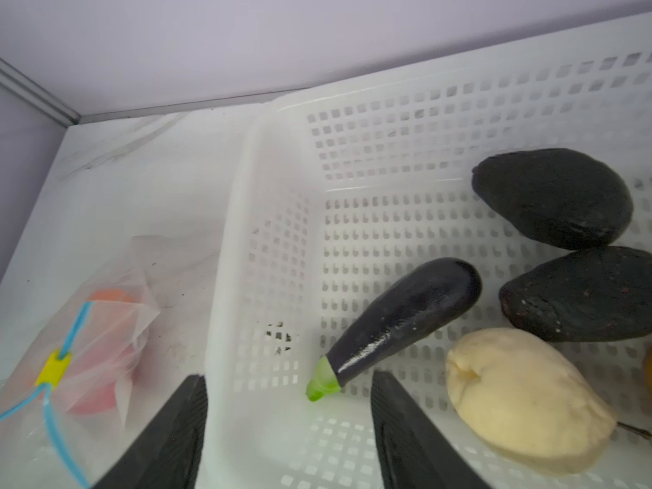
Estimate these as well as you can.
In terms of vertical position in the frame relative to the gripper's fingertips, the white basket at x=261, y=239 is further up.
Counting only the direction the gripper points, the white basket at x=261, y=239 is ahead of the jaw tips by 14 cm.
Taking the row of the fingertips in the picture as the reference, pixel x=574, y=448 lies below it.
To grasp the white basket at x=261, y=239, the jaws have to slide left.
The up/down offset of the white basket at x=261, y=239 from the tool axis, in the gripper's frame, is 3 cm down.
